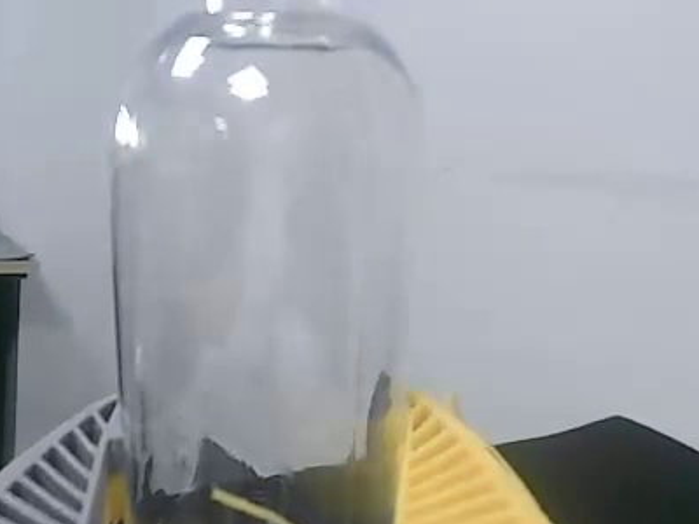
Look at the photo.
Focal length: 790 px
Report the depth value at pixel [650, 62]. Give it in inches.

I'd estimate 22 in.

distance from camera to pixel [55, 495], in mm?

About 117 mm from the camera.

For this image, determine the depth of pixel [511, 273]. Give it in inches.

About 26 in from the camera.

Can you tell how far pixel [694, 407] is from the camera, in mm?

Roughly 543 mm from the viewpoint.

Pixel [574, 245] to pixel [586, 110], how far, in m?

I'd say 0.10 m.

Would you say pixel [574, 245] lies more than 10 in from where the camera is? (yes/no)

Yes.

